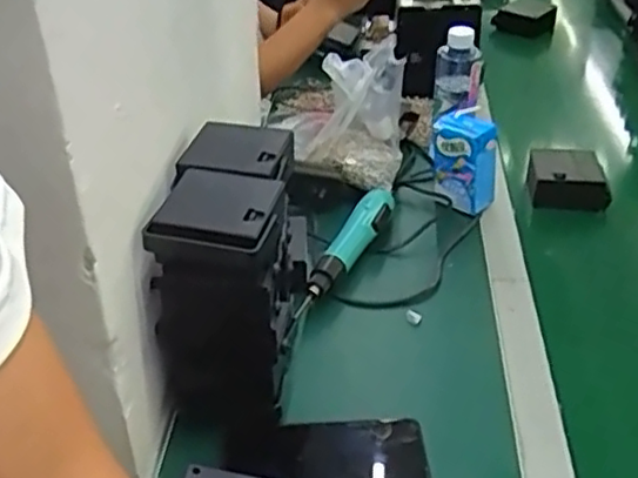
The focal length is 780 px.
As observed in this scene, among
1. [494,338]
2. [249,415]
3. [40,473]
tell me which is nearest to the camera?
[40,473]

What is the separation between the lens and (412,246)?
2.966 ft

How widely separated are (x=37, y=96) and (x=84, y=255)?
0.370 ft

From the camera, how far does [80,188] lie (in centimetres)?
47.3

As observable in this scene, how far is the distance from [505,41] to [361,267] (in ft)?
3.263

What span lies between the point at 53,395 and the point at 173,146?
16.37 inches

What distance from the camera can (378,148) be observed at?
100.2 centimetres

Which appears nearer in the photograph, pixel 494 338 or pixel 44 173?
pixel 44 173

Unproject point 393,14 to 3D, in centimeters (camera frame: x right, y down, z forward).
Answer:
(12.0, -36.4, 126.3)

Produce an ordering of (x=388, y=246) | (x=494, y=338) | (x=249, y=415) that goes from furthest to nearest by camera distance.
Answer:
(x=388, y=246) → (x=494, y=338) → (x=249, y=415)

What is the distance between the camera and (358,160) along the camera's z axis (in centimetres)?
97.4

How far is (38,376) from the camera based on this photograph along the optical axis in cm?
30.5

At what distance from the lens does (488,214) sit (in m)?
0.971

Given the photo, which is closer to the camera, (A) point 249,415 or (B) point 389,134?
(A) point 249,415

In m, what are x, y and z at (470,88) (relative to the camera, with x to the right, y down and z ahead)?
(0.199, -0.198, 1.029)

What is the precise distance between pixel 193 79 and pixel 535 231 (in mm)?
488

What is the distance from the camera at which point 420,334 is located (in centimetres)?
79.4

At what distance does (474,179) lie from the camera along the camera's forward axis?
3.074ft

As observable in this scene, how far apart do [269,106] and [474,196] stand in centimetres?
43.1

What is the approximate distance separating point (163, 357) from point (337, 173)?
377 mm

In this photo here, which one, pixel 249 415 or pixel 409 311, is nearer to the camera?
pixel 249 415

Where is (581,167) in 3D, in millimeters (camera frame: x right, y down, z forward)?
(335, -92, 1006)

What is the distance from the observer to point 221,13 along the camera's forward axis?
0.866 meters
